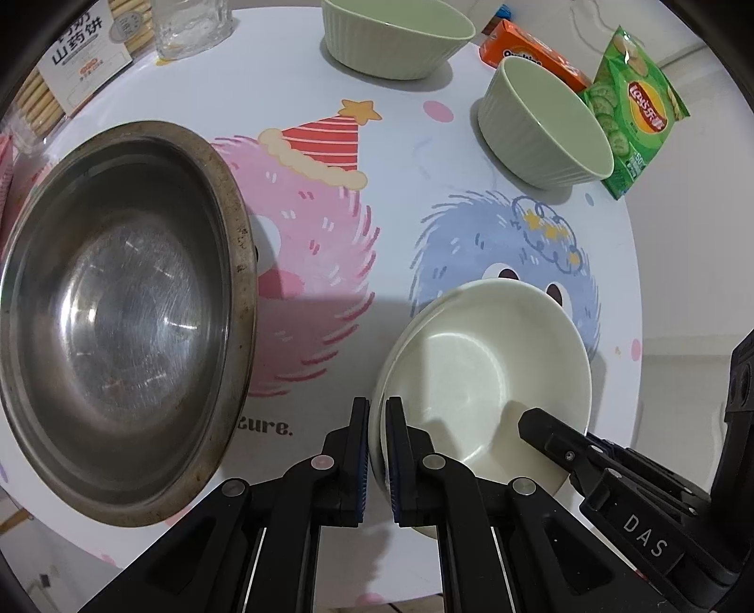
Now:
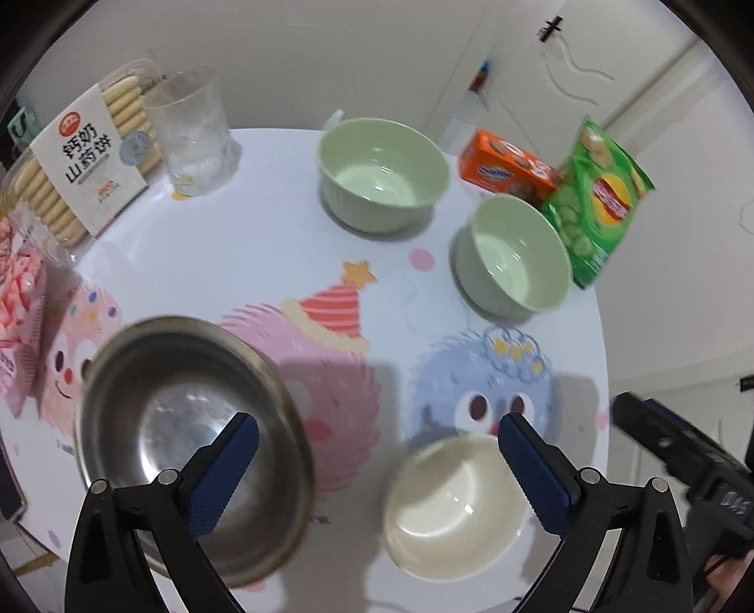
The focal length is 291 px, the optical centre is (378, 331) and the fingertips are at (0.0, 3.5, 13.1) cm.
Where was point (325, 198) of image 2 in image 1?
[328, 48]
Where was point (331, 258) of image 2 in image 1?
[328, 96]
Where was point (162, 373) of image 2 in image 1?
[104, 211]
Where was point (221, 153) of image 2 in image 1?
[215, 15]
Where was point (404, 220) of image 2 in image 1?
[419, 67]
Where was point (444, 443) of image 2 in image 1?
[459, 292]
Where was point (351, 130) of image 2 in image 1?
out of view
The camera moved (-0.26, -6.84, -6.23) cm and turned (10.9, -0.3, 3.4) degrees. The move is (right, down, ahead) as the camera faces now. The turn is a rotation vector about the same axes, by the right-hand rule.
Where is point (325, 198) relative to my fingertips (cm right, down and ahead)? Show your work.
In image 1: (328, 48)
Lens distortion: too large to triangulate
Depth ≈ 25.7 cm
Right of the camera ≈ -5.2 cm
Down from the camera ≈ -12.9 cm
Offset = (right, down, depth) − fingertips = (-5.2, -12.9, 25.7) − (0.0, 3.5, 13.1) = (-5.2, -16.4, 12.6) cm
Between the fingers? no
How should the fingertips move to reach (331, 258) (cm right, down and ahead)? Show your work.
In image 1: (328, 96)
Lens distortion: too large to triangulate
Depth ≈ 24.3 cm
Right of the camera ≈ -4.1 cm
Down from the camera ≈ -6.3 cm
Offset = (right, down, depth) − fingertips = (-4.1, -6.3, 24.3) − (0.0, 3.5, 13.1) = (-4.1, -9.8, 11.2) cm
Between the fingers? no
